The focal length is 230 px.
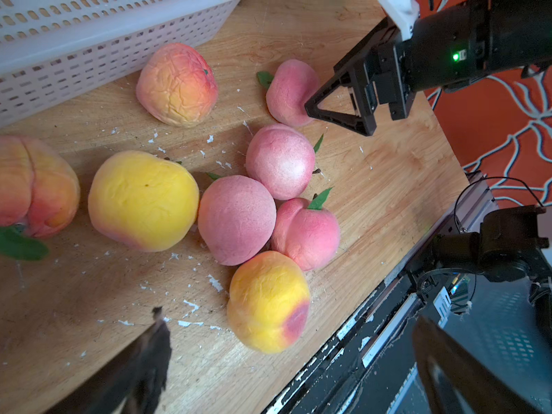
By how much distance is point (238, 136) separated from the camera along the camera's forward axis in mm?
294

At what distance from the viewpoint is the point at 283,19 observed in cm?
37.5

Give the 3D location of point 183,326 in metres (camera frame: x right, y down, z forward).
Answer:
(-0.087, 0.105, 0.224)

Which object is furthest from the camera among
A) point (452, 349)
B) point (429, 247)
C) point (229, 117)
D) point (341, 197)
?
point (429, 247)

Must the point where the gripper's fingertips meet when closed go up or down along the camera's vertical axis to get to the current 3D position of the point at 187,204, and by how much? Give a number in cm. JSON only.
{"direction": "up", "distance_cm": 5.0}

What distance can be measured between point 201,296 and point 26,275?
13.3 cm

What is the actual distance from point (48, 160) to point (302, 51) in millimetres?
364

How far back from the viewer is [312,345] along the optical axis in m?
0.277

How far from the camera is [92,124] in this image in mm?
227

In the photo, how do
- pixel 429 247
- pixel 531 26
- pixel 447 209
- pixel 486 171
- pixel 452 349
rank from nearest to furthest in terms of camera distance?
pixel 452 349 → pixel 531 26 → pixel 429 247 → pixel 447 209 → pixel 486 171

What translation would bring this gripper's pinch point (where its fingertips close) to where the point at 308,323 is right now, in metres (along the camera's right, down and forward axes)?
(0.036, 0.082, 0.183)

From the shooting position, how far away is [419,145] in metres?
0.475

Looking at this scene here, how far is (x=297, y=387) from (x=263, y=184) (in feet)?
0.700

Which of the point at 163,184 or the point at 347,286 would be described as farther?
the point at 347,286

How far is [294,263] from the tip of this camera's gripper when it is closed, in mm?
125

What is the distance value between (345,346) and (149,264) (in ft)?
0.822

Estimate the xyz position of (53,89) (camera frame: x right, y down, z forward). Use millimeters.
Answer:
(-181, -90, 192)

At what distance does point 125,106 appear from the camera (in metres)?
0.243

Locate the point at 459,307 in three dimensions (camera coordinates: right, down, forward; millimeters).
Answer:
(333, 171, 416)

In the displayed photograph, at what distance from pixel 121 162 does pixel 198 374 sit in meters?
0.187

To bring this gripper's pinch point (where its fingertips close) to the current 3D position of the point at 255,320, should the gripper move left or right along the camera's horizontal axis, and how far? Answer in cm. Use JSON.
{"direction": "left", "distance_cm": 1.9}

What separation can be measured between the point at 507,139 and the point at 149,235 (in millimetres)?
737

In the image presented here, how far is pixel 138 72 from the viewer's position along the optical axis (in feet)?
0.841

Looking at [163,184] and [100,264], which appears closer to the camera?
[163,184]

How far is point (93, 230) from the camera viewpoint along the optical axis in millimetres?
210

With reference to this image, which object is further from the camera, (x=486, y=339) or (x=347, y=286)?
(x=486, y=339)

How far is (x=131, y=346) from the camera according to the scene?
82 mm
